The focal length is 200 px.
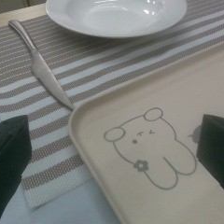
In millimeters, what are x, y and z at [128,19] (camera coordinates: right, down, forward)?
(26, -150, 330)

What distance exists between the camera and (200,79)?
247 millimetres

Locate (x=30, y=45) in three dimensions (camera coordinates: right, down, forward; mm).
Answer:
(-116, -95, 279)

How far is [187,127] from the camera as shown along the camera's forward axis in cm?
20.3

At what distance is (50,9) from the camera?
28.8cm

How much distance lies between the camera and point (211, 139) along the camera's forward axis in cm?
8.9

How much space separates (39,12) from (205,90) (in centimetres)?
34.1

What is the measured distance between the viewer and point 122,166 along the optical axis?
173 mm

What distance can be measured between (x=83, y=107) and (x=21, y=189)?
0.090 metres

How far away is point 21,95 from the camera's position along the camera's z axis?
0.725 ft

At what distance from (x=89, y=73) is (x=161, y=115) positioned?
0.102 m

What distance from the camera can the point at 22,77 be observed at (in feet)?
0.787

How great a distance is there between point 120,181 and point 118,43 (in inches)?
7.91

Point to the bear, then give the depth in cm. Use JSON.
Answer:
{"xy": [146, 148], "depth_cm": 18.6}

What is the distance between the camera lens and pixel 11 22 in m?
0.314

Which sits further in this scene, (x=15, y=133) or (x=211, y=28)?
(x=211, y=28)

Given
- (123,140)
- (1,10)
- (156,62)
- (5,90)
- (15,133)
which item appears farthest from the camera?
(1,10)

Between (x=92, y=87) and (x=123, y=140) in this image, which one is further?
(x=92, y=87)
